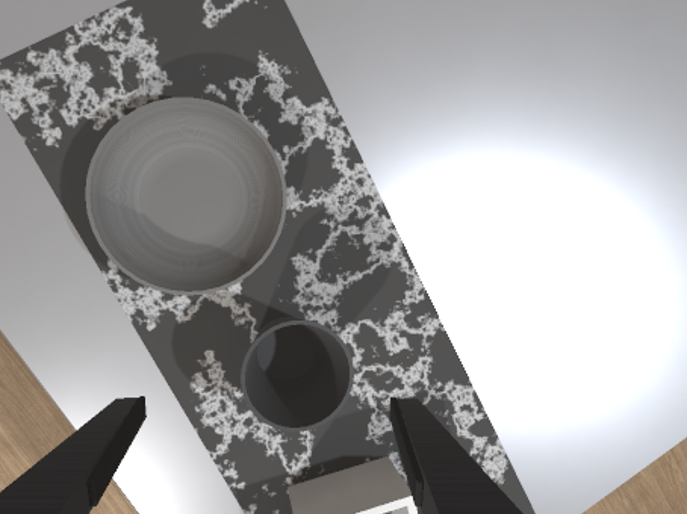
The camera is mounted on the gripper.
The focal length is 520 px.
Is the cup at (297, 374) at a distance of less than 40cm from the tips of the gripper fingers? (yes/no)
yes

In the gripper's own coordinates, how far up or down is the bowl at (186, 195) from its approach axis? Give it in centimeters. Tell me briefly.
A correction of 1.8cm up.

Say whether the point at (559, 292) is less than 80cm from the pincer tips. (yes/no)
yes

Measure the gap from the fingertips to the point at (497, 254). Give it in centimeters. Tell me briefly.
I estimate 38.6cm.

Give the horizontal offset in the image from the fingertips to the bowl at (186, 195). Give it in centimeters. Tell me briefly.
It's 8.7cm to the left.

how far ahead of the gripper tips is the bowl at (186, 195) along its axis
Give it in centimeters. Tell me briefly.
Roughly 30.0cm ahead of the tips.

